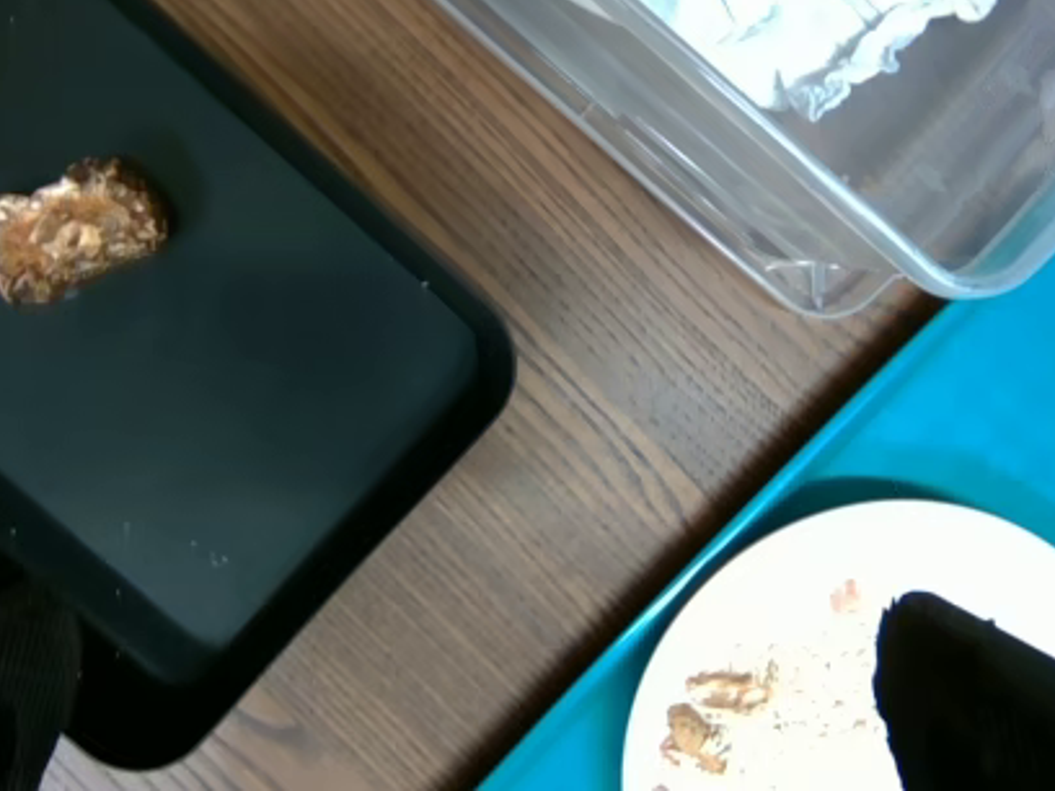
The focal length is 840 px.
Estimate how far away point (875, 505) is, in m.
0.293
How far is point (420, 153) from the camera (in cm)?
29.7
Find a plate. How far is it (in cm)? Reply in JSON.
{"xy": [774, 626], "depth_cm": 29.7}
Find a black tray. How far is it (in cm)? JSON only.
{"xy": [159, 443], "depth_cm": 29.4}
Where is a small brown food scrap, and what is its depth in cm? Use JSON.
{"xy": [55, 236], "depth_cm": 26.6}
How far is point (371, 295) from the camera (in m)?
0.295
